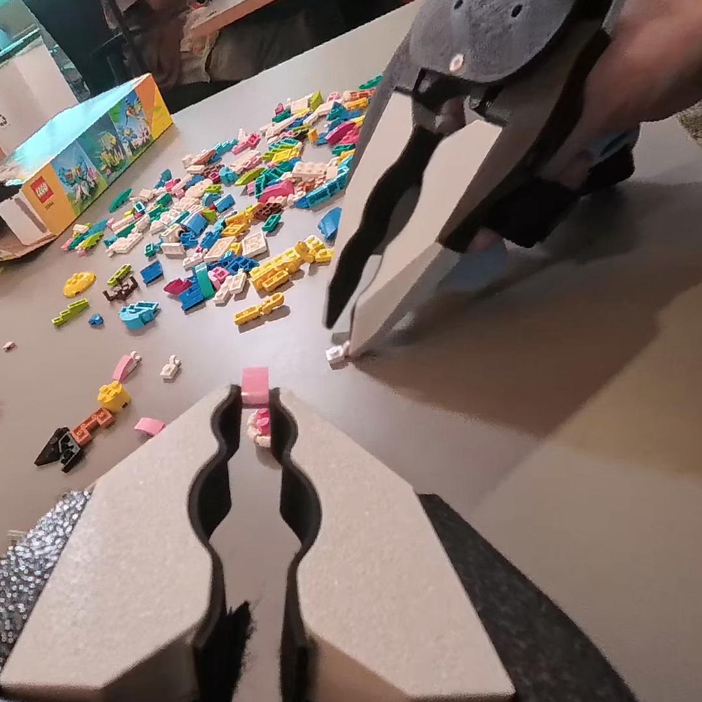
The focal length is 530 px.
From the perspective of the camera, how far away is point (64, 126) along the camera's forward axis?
0.67 meters

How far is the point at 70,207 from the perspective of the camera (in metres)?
0.57

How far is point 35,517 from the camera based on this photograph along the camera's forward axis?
0.766 feet

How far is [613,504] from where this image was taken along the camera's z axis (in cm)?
17.2

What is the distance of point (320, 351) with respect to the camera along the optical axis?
0.27m

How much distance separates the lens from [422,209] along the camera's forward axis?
0.754 feet

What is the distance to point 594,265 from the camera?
0.26 meters

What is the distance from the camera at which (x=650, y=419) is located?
0.19m

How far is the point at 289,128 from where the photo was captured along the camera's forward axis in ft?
1.76
